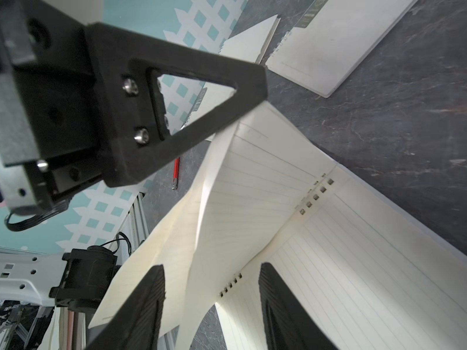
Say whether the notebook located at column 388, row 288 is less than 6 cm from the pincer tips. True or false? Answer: false
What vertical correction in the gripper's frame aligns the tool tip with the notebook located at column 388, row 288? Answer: down by 4.9 cm
